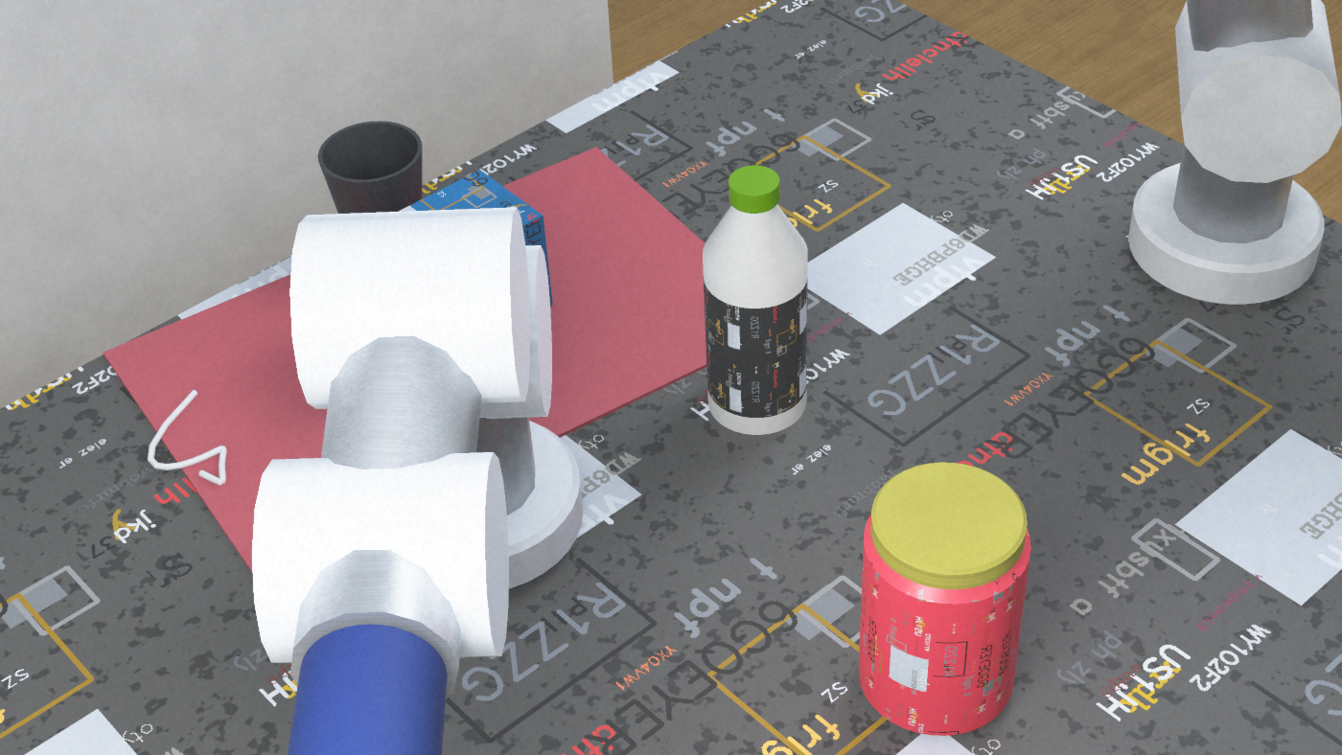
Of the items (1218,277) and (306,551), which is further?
(1218,277)

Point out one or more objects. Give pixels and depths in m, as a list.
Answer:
- bottle (755, 309): 1.151 m
- cup (372, 161): 1.366 m

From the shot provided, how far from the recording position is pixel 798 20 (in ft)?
5.19

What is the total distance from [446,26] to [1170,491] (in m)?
0.92

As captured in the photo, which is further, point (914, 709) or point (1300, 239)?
point (1300, 239)

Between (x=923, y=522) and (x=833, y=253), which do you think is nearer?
(x=923, y=522)

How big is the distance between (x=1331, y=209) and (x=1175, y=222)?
138.0cm

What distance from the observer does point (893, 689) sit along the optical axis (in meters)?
1.02

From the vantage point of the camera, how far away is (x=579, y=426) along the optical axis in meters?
1.23

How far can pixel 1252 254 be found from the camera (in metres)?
1.28

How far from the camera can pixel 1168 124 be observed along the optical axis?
2730 mm

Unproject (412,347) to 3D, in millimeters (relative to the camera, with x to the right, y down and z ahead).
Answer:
(-121, -14, 894)

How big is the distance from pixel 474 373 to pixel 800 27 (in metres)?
0.75

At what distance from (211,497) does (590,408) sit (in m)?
0.25

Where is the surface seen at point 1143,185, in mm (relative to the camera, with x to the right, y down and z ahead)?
(332, -135, 1344)

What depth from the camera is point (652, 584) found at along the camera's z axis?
1132 mm

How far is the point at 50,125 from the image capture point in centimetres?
157.6

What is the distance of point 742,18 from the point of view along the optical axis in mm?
1587
